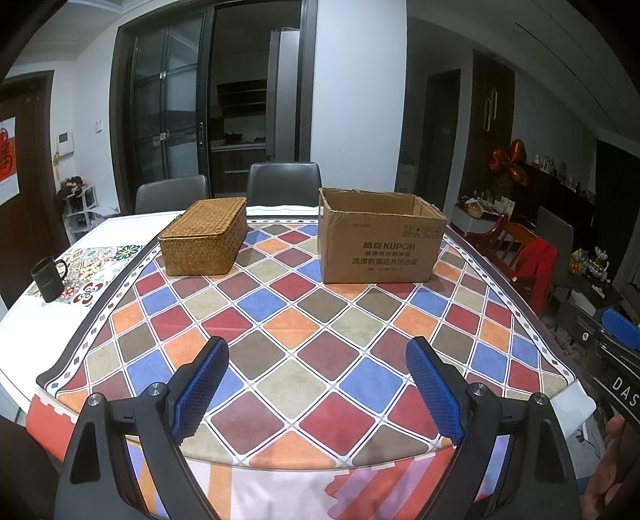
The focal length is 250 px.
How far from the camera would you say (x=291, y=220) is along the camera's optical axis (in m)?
0.764

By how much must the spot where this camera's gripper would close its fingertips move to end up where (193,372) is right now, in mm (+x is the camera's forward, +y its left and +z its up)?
(-51, 47, -3)

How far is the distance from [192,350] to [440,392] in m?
0.346

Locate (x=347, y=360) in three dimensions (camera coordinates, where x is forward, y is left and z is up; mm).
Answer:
(329, -43, -124)

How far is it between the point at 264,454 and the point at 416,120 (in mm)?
4122

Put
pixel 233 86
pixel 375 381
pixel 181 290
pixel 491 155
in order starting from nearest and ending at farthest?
pixel 375 381 < pixel 181 290 < pixel 491 155 < pixel 233 86

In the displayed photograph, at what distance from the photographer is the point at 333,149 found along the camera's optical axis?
143.7 cm

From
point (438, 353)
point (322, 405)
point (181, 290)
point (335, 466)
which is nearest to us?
point (335, 466)

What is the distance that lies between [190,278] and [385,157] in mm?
1462

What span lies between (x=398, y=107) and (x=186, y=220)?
58.47 inches

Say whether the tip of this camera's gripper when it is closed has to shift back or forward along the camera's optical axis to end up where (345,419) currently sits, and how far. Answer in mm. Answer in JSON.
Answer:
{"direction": "forward", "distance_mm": 120}

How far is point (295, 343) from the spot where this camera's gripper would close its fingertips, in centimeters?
23.5

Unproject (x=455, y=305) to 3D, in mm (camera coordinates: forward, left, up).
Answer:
(436, -277, -66)

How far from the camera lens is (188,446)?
0.198 metres

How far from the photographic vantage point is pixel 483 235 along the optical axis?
2.888ft

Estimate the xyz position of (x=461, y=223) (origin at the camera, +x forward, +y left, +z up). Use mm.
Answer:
(2299, -1568, 531)

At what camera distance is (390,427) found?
9.39 inches

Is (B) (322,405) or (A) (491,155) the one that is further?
(A) (491,155)

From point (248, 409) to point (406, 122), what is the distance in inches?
165.61

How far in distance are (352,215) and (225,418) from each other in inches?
13.90

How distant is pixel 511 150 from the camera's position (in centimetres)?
194.2

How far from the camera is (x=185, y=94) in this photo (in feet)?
4.009

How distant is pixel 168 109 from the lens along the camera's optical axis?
4.103 ft

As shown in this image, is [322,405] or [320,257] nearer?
[322,405]

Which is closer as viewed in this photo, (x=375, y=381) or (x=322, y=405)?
(x=322, y=405)

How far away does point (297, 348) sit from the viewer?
344 millimetres

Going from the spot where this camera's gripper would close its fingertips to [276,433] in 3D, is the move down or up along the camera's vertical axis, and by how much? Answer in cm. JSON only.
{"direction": "down", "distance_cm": 14.6}
